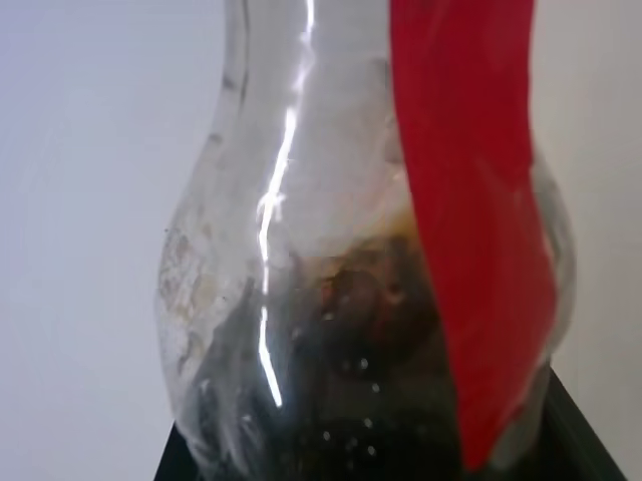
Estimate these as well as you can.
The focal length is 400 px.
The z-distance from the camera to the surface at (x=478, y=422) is 66 mm.
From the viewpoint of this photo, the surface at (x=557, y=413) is 72 mm away.
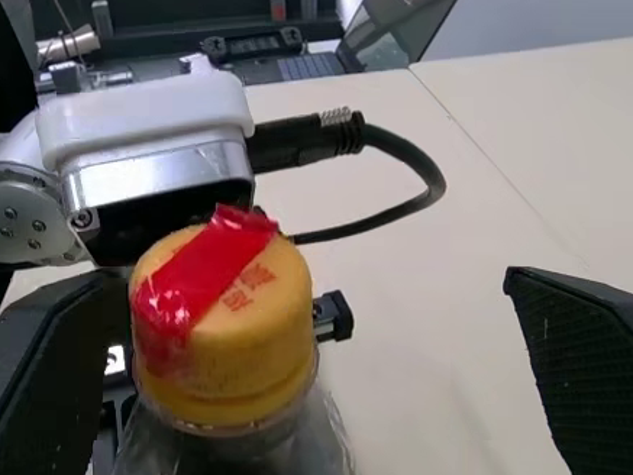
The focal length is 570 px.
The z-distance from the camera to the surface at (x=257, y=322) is 80 mm.
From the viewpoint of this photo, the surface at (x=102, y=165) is 108 mm away.
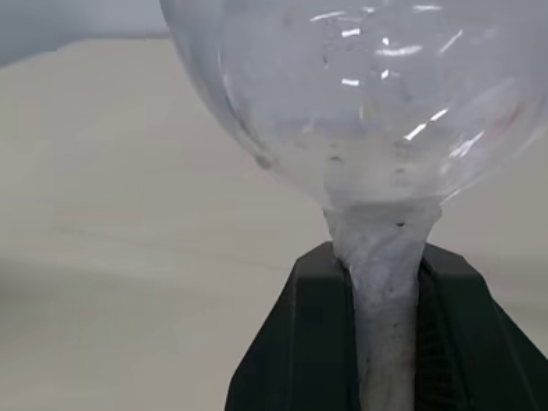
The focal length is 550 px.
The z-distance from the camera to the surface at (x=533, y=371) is 63 mm.
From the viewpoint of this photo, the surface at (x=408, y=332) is 78 mm away.
